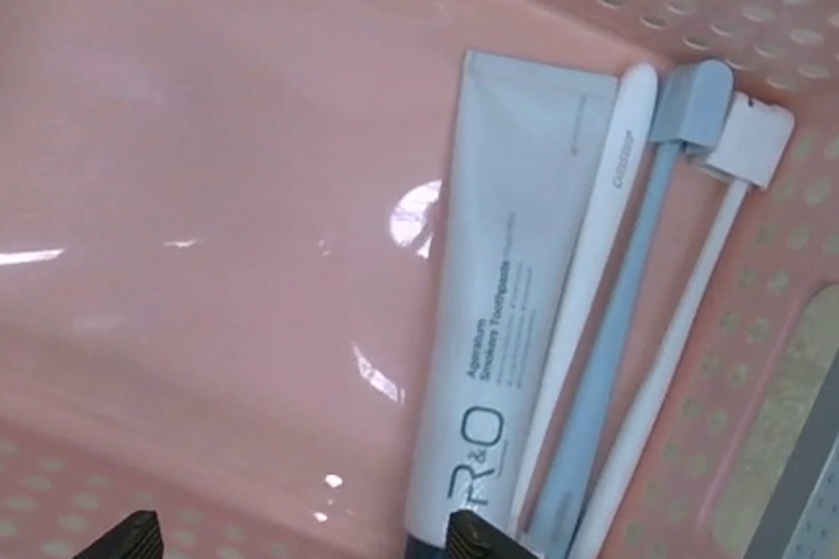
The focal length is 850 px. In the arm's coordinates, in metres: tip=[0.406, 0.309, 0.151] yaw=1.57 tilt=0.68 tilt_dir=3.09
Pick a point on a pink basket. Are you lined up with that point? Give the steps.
Pink basket: at (36, 307)
Spot straight below the gripper: (287, 400)
Error right in the picture ≈ -0.081 m
Error up in the picture ≈ 0.031 m
Picture right, in the arm's axes = (cos(yaw), sin(yaw)) = (cos(1.57), sin(1.57)) = (0.001, 1.000)
Picture up, in the arm's axes = (-sin(yaw), cos(yaw)) = (-1.000, 0.001)
Move = error right * picture right + error up * picture up = -0.081 * (0.001, 1.000) + 0.031 * (-1.000, 0.001) = (-0.031, -0.081) m
Target = tip + move = (0.406, 0.309) + (-0.031, -0.081) = (0.375, 0.228) m
Length of the move = sqrt((-0.031)^2 + (-0.081)^2) = 0.087 m
Lined up (within 0.02 m)? 0.087 >= 0.02, so no
